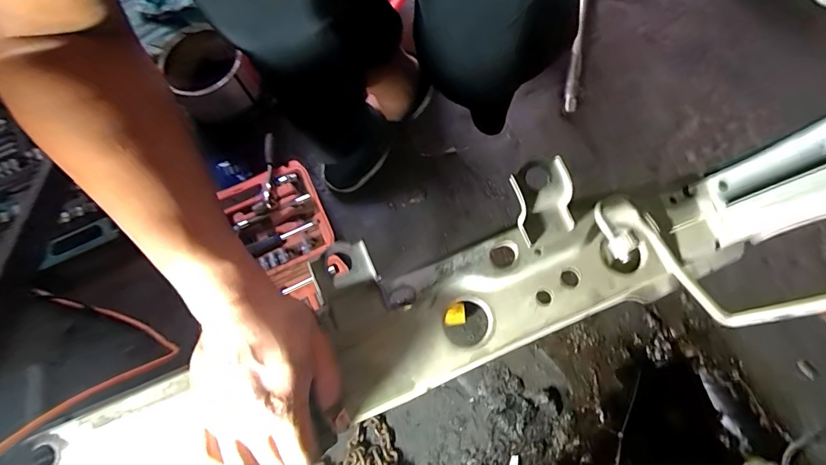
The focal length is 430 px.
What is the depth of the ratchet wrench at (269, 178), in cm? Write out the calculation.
Opposite edges: (269, 132), (268, 209)
Actual span parallel to the image plane ≈ 13.7 cm
Span in the image = √((269 - 268)² + (209 - 132)²) = 77 px
Depth = focal length · actual span / span in the image = 430 · 13.7 / 77 = 76.5 cm
